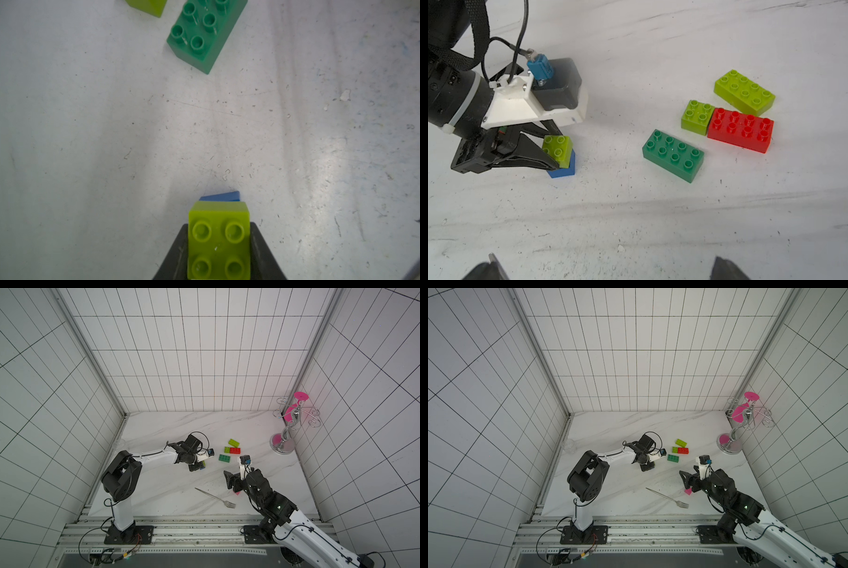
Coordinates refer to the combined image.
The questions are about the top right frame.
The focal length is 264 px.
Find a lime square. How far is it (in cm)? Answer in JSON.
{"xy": [696, 116], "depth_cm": 32.7}
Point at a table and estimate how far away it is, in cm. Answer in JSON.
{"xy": [808, 216], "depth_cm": 25.5}
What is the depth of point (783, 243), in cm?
24.7
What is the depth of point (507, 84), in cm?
23.4
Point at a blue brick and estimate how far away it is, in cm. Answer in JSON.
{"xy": [563, 171], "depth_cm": 33.2}
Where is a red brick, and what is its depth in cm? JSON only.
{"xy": [741, 130], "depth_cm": 30.4}
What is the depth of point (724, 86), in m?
0.346
